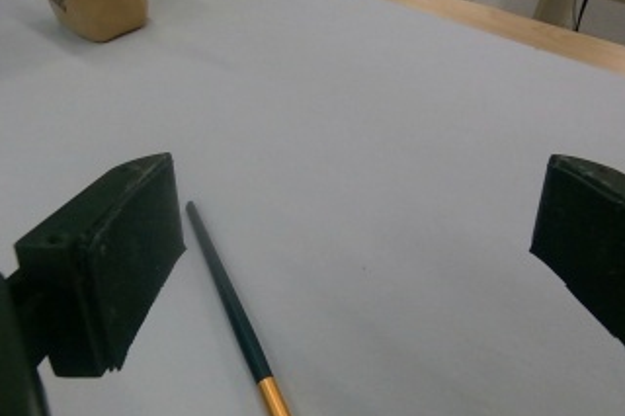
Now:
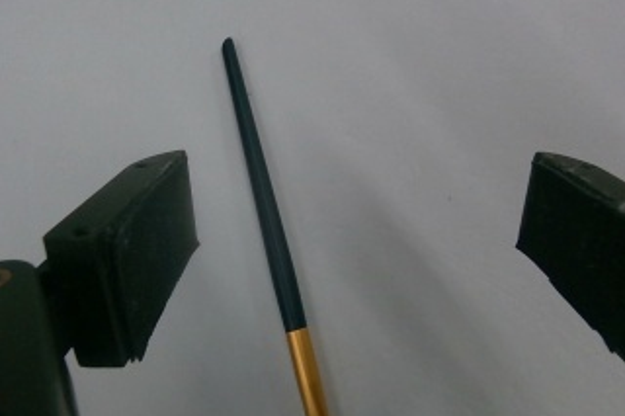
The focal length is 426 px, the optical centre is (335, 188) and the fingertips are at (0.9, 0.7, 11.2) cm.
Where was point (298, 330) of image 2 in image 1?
[270, 378]
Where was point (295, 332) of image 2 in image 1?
[268, 379]
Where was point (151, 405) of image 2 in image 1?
out of view
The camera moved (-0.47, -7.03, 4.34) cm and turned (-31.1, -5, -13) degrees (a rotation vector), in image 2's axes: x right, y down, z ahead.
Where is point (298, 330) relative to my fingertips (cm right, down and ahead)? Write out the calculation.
Match in image 1: (270, 378)
Lens distortion: small
Corrected for the turn = (270, 378) rotated by (31.1, 5, 13) degrees = (299, 123)
Shift in y = 123 − 330 = -207 px
Pixels from centre = 123 − 188 = -65 px
Depth = (focal length × move down − pixels from centre × move ahead) ÷ shift = (426 × (-7.03) − (-65) × 4.34) ÷ (-207) = (-2994.78 − (-282.1)) ÷ (-207) = -2712.68 ÷ (-207) = 13.1 cm
Right of the camera = (x − centre x) × depth ÷ focal length = (298 − 335) × 13.1 ÷ 426 = -1.1 cm
Down from the camera = (y − centre y) × depth ÷ focal length = (330 − 188) × 13.1 ÷ 426 = 4.4 cm
From the fingertips = (right, down, depth) − fingertips = (-1.1, 4.4, 13.1) − (0.9, 0.7, 11.2) = (-2.0, 3.7, 1.9) cm
Between the fingers? no
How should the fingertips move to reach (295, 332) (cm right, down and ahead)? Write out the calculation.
Match in image 1: (268, 379)
Lens distortion: small
Corrected for the turn = (268, 379) rotated by (31.1, 5, 13) degrees = (297, 123)
Shift in y = 123 − 332 = -209 px
Pixels from centre = 123 − 188 = -65 px
Depth = (focal length × move down − pixels from centre × move ahead) ÷ shift = (426 × (-7.03) − (-65) × 4.34) ÷ (-209) = (-2994.78 − (-282.1)) ÷ (-209) = -2712.68 ÷ (-209) = 13.0 cm
Right of the camera = (x − centre x) × depth ÷ focal length = (295 − 335) × 13.0 ÷ 426 = -1.2 cm
Down from the camera = (y − centre y) × depth ÷ focal length = (332 − 188) × 13.0 ÷ 426 = 4.4 cm
From the fingertips = (right, down, depth) − fingertips = (-1.2, 4.4, 13.0) − (0.9, 0.7, 11.2) = (-2.1, 3.7, 1.8) cm
Between the fingers? no
